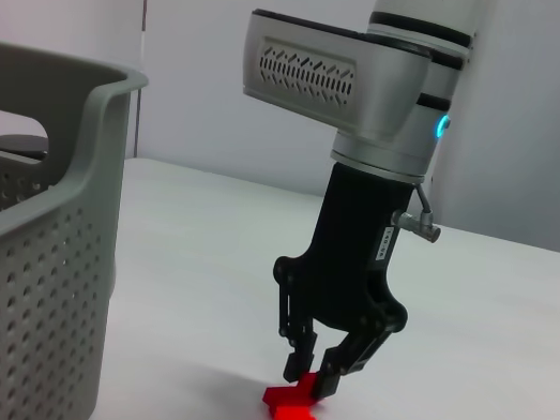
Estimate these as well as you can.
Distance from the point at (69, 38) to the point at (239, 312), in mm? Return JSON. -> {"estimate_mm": 398}
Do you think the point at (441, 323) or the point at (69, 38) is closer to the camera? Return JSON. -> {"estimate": "point at (441, 323)"}
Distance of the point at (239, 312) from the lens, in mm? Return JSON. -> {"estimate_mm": 517}
